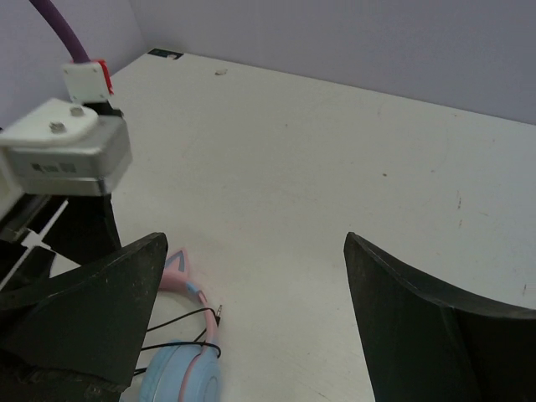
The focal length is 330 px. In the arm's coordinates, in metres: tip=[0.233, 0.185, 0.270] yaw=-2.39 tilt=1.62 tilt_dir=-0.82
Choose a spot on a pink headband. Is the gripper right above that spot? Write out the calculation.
Pink headband: pixel (176, 276)
Where the gripper would land: (290, 386)
Gap right in the picture ≈ -0.135 m
Gap up in the picture ≈ 0.116 m
Picture right, in the arm's axes = (cos(yaw), sin(yaw)) = (cos(-2.39), sin(-2.39)) = (-0.731, -0.683)
Picture up, in the arm's axes = (-sin(yaw), cos(yaw)) = (0.683, -0.731)
Move = gap right * picture right + gap up * picture up = -0.135 * (-0.731, -0.683) + 0.116 * (0.683, -0.731) = (0.178, 0.007) m
Target = tip + move = (0.233, 0.185) + (0.178, 0.007) = (0.411, 0.192) m
Length of the move = sqrt(0.178^2 + 0.007^2) = 0.178 m
Lined up (within 0.02 m)? 0.178 >= 0.02, so no
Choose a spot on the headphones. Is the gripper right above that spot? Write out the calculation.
Headphones: pixel (182, 373)
Where the gripper would land: (290, 386)
Gap right in the picture ≈ -0.091 m
Gap up in the picture ≈ -0.005 m (measured in the arm's xy plane; from this camera angle, the point appears above the landing spot)
Picture right, in the arm's axes = (cos(yaw), sin(yaw)) = (cos(-2.39), sin(-2.39)) = (-0.731, -0.683)
Picture up, in the arm's axes = (-sin(yaw), cos(yaw)) = (0.683, -0.731)
Move = gap right * picture right + gap up * picture up = -0.091 * (-0.731, -0.683) + (-0.005) * (0.683, -0.731) = (0.063, 0.066) m
Target = tip + move = (0.233, 0.185) + (0.063, 0.066) = (0.296, 0.251) m
Length of the move = sqrt(0.063^2 + 0.066^2) = 0.091 m
Lined up (within 0.02 m)? 0.091 >= 0.02, so no
